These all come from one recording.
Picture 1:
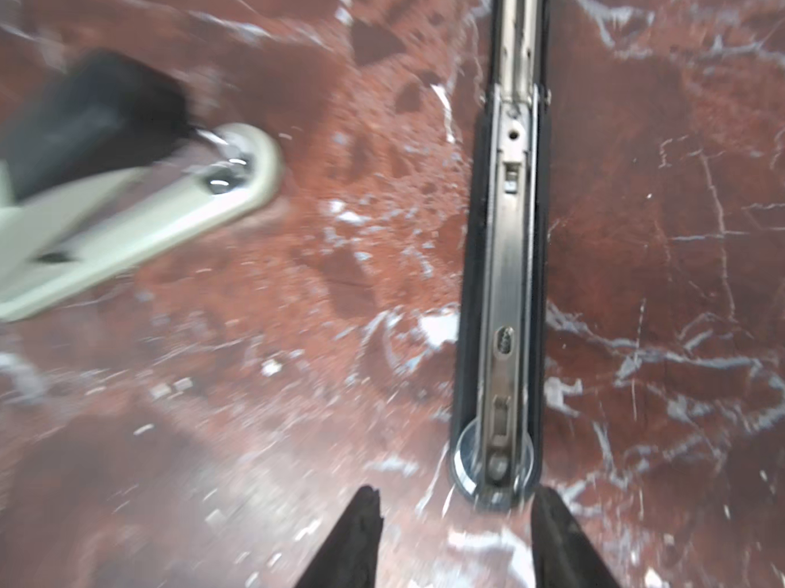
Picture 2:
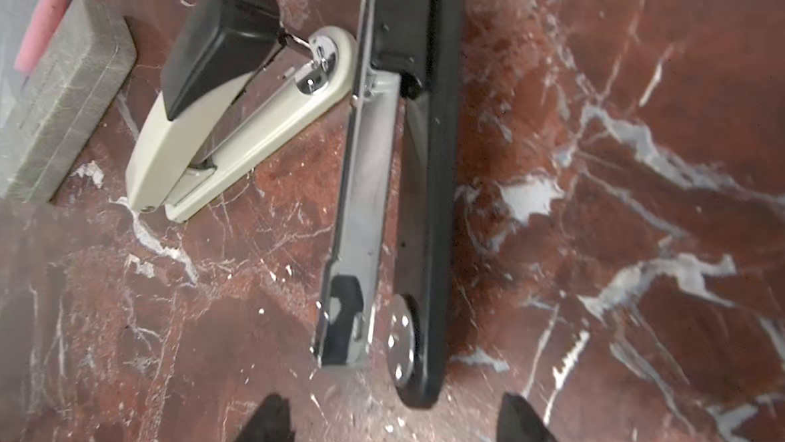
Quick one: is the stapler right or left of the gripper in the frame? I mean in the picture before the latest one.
Left
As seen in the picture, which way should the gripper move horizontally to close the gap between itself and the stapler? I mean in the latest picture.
Left
